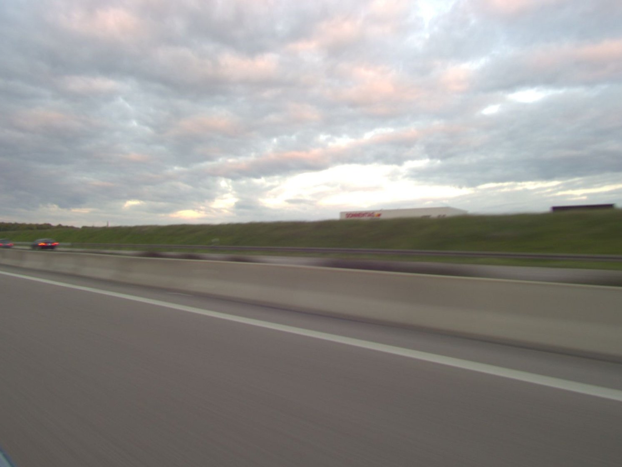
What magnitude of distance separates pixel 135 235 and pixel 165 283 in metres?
55.7

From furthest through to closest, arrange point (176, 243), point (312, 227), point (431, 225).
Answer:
point (176, 243)
point (312, 227)
point (431, 225)

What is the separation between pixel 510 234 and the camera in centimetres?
2870

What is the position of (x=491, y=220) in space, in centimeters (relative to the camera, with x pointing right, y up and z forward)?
(1332, 92, 3080)

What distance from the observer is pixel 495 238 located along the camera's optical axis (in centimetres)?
2914

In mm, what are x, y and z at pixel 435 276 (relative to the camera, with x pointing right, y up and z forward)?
(1900, -640, 6358)

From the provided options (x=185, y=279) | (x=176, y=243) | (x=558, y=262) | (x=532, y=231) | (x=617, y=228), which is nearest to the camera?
(x=185, y=279)

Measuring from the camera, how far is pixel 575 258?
819 inches

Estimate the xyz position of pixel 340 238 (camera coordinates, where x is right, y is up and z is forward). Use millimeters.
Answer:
(2619, -460, 37352)

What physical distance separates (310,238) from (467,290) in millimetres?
33958

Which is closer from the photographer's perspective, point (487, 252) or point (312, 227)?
point (487, 252)

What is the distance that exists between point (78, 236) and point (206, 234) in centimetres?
3978

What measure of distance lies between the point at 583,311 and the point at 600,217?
26.5 m

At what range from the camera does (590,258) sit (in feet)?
67.1

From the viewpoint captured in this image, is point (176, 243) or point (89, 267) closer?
point (89, 267)

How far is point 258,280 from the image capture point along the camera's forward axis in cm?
897

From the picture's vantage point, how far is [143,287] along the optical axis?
1182cm

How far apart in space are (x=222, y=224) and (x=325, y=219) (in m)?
15.7

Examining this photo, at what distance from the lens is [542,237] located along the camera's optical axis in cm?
2741

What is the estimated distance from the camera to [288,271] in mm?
8389

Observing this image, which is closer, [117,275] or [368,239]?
[117,275]

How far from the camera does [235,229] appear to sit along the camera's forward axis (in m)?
49.5

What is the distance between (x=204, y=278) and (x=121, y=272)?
456 cm
